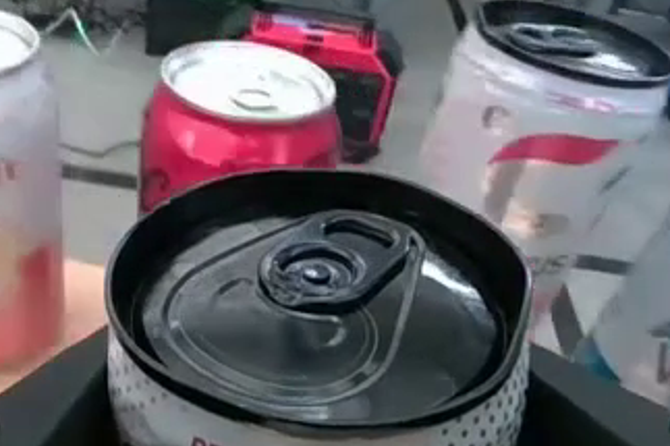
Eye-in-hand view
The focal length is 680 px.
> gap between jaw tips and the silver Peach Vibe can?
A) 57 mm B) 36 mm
B) 36 mm
